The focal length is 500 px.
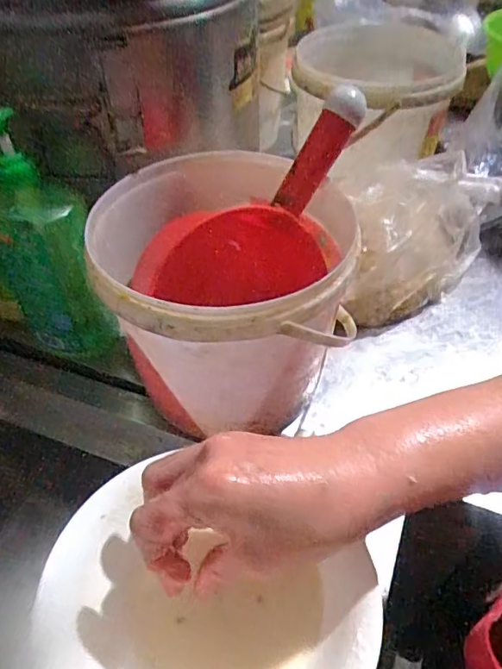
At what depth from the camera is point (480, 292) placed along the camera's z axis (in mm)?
644

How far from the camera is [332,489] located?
237mm

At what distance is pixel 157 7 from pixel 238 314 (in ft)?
0.925

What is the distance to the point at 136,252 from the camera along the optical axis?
500mm

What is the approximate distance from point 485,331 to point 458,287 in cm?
7.3

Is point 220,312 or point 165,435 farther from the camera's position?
point 165,435

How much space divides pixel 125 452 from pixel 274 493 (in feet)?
1.034

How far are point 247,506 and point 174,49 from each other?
0.415 m

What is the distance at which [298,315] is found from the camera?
36.6 centimetres

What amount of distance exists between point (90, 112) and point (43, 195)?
3.41 inches

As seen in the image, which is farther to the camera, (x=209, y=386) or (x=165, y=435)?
(x=165, y=435)

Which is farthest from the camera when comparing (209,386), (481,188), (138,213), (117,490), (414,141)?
(414,141)

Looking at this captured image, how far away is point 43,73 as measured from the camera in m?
0.419

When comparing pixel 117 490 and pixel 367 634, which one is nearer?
pixel 367 634

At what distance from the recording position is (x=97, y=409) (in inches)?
21.23

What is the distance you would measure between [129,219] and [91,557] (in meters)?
0.309

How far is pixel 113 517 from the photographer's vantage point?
0.956 ft

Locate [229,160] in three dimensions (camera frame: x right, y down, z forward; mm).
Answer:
(-21, -169, 491)

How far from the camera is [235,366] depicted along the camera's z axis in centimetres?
40.3

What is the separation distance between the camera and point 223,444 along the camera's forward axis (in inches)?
9.75

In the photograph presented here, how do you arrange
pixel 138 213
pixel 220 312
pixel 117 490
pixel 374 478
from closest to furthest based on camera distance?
pixel 374 478
pixel 117 490
pixel 220 312
pixel 138 213

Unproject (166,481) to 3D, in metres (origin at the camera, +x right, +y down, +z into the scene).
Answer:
(-0.044, 0.078, 0.266)

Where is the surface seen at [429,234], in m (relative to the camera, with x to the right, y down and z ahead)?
(0.204, -0.115, 0.576)
